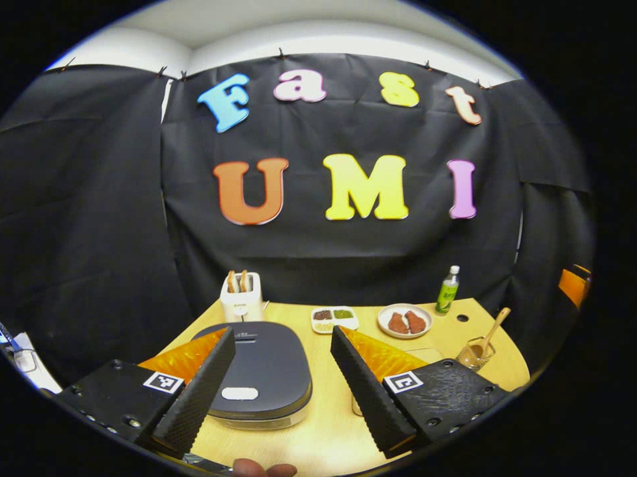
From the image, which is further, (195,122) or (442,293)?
(195,122)

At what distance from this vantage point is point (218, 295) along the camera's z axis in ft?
2.92

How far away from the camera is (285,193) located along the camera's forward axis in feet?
2.62

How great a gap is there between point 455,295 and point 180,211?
4.316 ft

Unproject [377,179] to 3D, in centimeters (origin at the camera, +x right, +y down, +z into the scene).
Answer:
(24.0, -26.3, 79.5)

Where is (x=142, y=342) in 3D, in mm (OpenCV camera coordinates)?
(-765, 548, 590)

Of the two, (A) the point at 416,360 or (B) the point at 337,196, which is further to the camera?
(B) the point at 337,196

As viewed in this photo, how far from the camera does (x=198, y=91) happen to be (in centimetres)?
66.1

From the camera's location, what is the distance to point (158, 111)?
604 mm

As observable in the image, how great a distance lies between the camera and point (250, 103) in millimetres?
705

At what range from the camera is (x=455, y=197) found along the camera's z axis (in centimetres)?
76.5

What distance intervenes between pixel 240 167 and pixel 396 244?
0.74 metres

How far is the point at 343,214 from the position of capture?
2.697ft

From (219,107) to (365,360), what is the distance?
1055 mm

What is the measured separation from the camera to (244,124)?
73.5cm

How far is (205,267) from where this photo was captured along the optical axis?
858 mm

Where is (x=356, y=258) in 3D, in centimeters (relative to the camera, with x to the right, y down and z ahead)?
(15.5, 8.9, 84.1)

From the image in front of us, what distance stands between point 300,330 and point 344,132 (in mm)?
829

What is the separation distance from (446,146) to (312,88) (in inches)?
25.37

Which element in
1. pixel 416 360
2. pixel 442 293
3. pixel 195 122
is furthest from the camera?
pixel 195 122

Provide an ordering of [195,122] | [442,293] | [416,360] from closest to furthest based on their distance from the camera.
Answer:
[416,360]
[442,293]
[195,122]

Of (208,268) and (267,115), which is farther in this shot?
(208,268)

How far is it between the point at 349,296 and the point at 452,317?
1.476 ft
